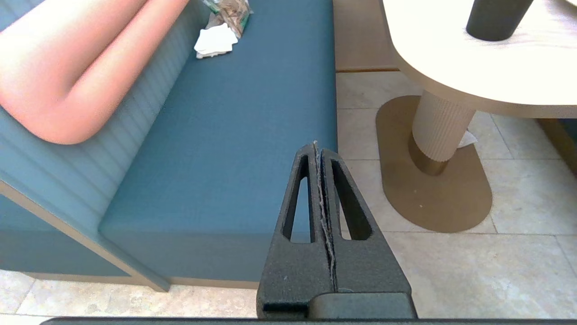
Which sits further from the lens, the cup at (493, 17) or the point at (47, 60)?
point at (47, 60)
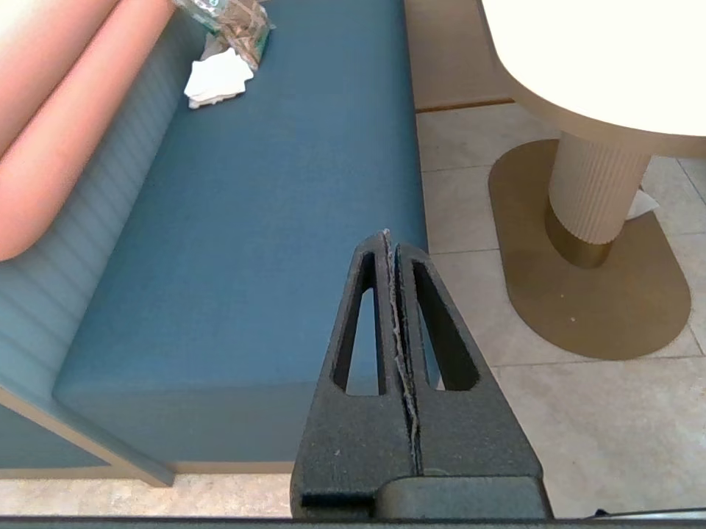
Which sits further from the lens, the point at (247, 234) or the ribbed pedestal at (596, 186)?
ribbed pedestal at (596, 186)
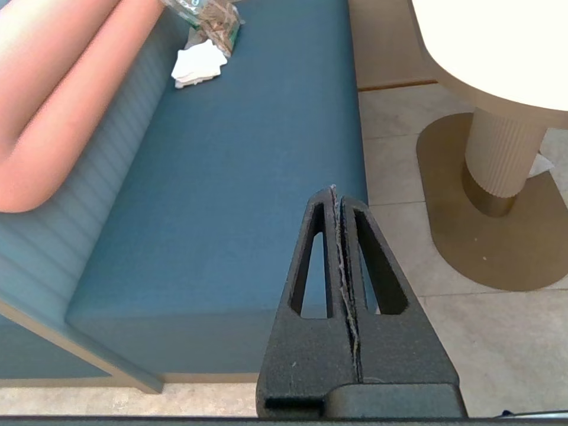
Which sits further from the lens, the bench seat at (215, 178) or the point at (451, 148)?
point at (451, 148)
